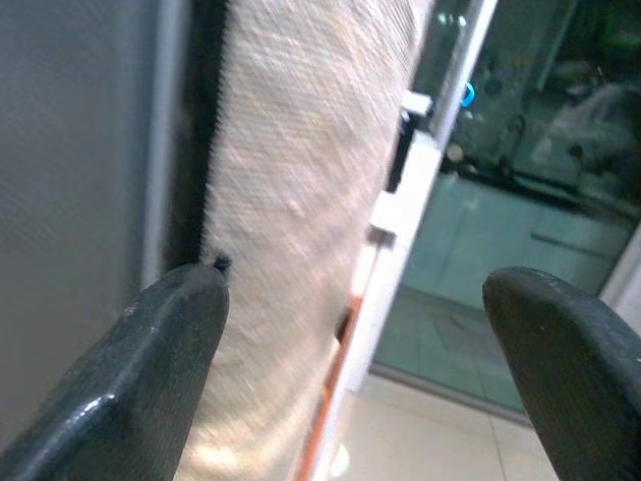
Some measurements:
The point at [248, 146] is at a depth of 97 mm.
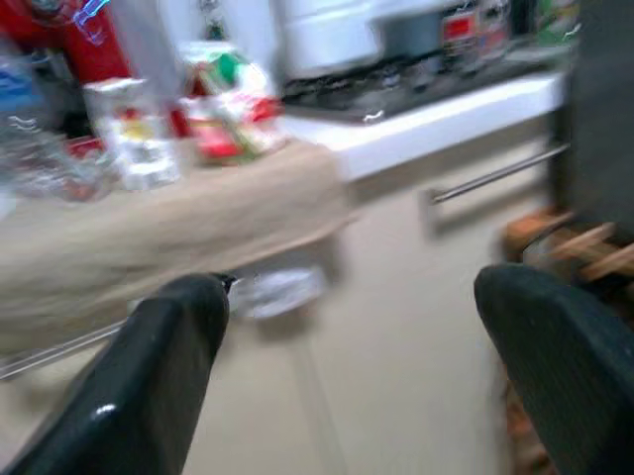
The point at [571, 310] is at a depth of 70 mm.
